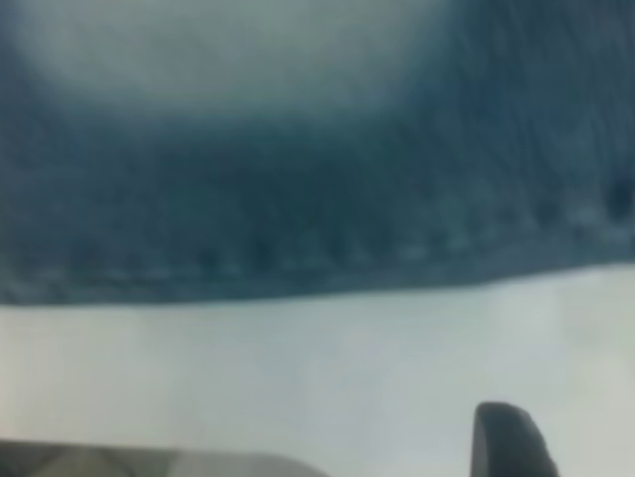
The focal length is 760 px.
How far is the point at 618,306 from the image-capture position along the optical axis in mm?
239

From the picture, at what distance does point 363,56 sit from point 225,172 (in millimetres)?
65

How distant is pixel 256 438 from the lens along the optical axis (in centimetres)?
30.0

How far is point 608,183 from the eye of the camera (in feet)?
0.75

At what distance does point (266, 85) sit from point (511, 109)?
3.29 inches

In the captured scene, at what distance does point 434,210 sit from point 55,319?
0.17m

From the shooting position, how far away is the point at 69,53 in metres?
0.29

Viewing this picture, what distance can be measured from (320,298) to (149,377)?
86mm

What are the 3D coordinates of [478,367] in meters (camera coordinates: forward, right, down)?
(0.260, 0.055, 0.044)

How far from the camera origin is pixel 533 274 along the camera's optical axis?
0.806ft

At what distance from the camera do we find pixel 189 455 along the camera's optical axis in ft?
1.03

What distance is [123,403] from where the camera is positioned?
320 millimetres

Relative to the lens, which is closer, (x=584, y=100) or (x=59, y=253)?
(x=584, y=100)

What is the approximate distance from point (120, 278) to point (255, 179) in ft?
0.25

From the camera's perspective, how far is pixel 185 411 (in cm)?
30.9

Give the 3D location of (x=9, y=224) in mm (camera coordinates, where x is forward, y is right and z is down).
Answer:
(315, -126, -6)

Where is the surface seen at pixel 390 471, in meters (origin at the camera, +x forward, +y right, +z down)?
(0.280, 0.027, 0.086)

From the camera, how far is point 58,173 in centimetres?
30.3

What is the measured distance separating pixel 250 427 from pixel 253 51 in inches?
5.65
